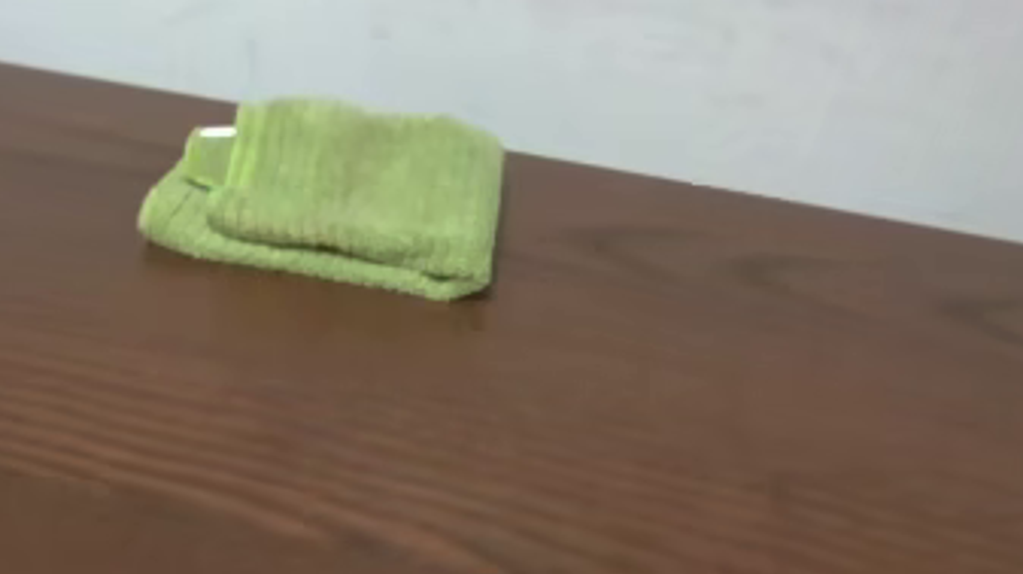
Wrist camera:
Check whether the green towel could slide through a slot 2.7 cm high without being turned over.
no
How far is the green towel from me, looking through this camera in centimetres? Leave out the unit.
48.2
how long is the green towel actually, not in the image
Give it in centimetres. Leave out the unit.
16.0
